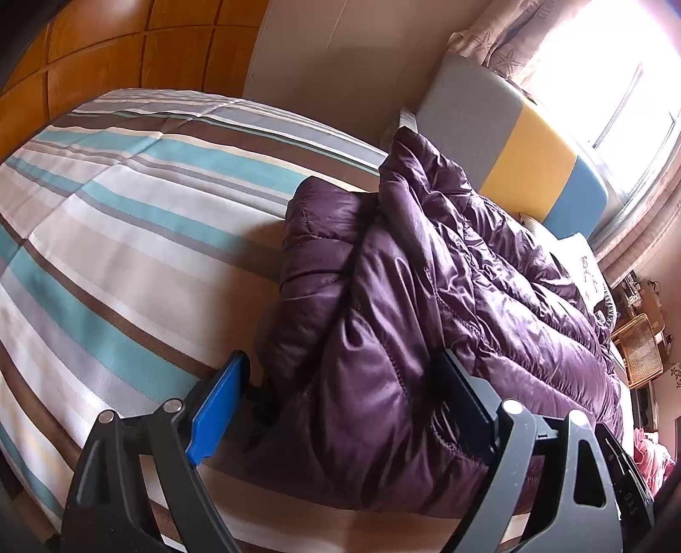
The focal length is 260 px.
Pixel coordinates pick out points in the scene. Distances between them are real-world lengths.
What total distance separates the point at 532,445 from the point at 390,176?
0.17 meters

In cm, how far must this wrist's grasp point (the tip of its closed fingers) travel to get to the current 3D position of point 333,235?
5.9

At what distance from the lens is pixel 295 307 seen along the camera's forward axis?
10.6 cm

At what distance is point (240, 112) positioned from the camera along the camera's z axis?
0.31 metres

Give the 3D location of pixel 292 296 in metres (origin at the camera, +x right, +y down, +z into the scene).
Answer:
(-0.020, 0.006, 0.110)

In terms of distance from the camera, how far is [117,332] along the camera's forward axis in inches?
4.38

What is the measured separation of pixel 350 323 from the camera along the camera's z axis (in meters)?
0.10

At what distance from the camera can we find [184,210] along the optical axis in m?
0.17

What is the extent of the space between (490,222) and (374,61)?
3.768 feet

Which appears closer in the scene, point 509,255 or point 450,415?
point 450,415

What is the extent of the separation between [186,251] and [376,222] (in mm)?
124

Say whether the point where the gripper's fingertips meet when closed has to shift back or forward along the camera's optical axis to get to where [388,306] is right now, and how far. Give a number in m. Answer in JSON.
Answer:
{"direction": "back", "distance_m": 0.023}

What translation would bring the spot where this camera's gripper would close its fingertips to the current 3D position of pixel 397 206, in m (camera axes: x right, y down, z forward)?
(0.033, -0.077, 0.009)

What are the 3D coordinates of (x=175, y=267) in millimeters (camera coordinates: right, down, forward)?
(-106, -10, 146)

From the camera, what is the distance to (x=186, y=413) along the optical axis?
6.7cm

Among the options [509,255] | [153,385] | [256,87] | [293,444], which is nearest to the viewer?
[293,444]

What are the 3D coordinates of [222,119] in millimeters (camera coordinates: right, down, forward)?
(-157, -221, 279)

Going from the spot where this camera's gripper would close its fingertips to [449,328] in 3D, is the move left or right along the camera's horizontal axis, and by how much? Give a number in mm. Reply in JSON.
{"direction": "right", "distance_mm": 51}

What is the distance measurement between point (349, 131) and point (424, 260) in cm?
126.4

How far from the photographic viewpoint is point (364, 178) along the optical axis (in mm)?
276

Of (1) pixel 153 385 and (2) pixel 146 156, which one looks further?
(2) pixel 146 156

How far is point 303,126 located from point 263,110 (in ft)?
0.26

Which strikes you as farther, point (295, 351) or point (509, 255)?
point (509, 255)

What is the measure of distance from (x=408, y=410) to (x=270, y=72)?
1.48m

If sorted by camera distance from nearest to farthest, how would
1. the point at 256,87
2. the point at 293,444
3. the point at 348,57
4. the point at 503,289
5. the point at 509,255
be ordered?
1. the point at 293,444
2. the point at 503,289
3. the point at 509,255
4. the point at 348,57
5. the point at 256,87

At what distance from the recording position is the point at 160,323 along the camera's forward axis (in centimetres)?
12.5

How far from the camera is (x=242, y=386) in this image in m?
0.11
